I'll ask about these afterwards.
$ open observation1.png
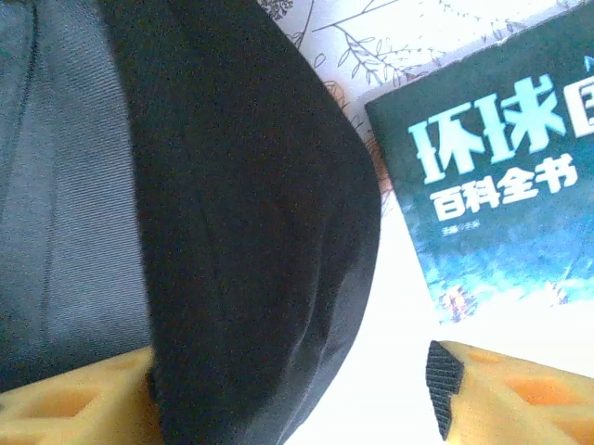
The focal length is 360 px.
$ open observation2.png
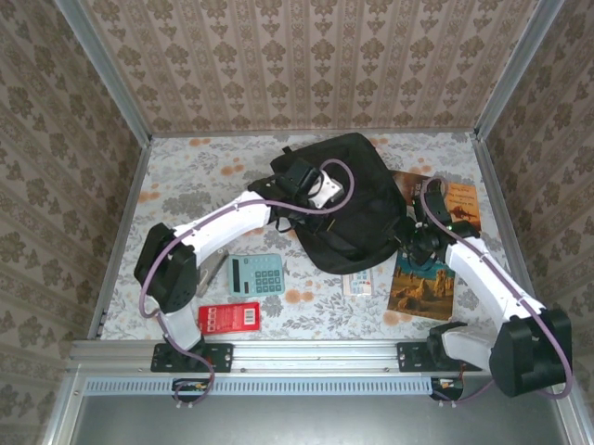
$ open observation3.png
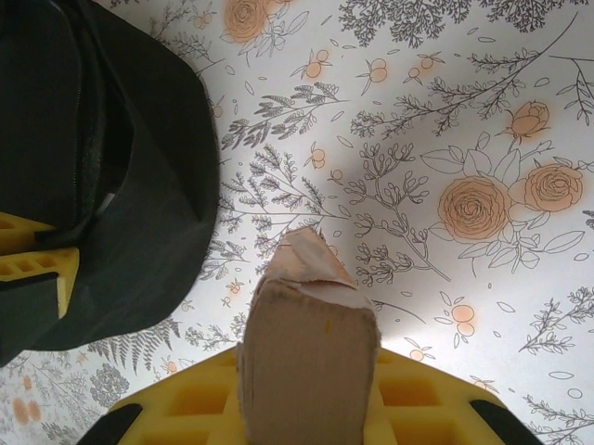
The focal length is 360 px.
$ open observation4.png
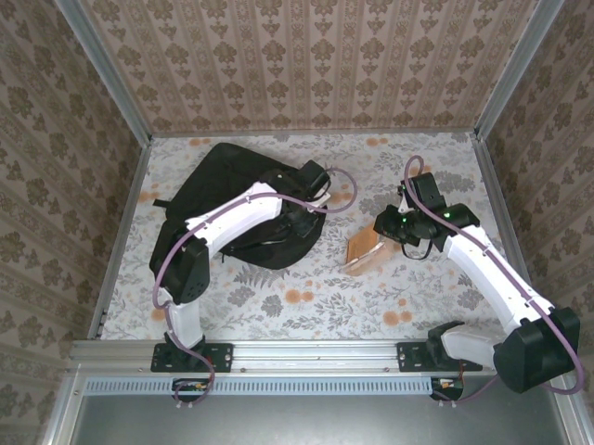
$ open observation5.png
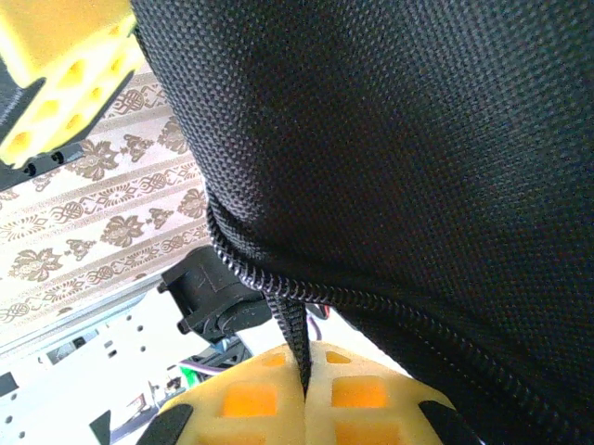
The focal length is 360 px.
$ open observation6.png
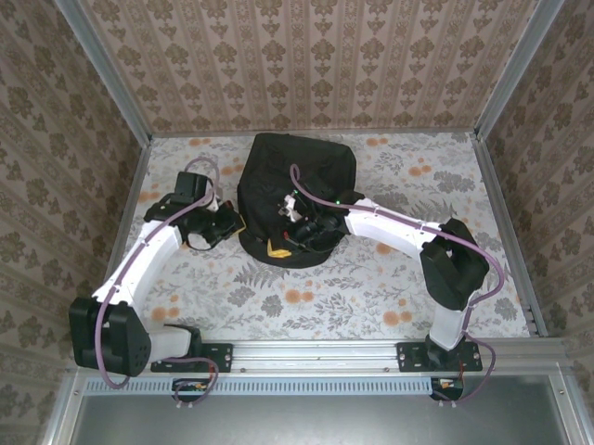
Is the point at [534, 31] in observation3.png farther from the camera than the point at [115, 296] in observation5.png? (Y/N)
N.
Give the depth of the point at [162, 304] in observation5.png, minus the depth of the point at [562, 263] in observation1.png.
191 millimeters.
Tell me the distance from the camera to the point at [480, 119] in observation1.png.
Approximately 141 millimeters.
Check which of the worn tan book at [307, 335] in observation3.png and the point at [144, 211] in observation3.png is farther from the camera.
The point at [144, 211] in observation3.png.
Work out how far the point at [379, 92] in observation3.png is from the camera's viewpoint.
Approximately 236 millimeters.
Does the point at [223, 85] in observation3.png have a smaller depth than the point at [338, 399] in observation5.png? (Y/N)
N.
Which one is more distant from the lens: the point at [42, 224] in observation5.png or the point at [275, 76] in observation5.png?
The point at [42, 224] in observation5.png.
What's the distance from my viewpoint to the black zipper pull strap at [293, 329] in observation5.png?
Approximately 81 millimeters.
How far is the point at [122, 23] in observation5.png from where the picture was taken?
Approximately 84 millimeters.
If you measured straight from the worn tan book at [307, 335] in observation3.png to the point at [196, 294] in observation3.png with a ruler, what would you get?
Approximately 295 millimeters.
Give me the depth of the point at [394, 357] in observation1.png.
Approximately 189 millimeters.
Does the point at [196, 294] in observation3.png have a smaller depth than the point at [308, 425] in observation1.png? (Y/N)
N.
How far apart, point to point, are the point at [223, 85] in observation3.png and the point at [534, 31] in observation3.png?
Approximately 214 millimeters.
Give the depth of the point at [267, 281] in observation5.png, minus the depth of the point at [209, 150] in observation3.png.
-206 millimeters.
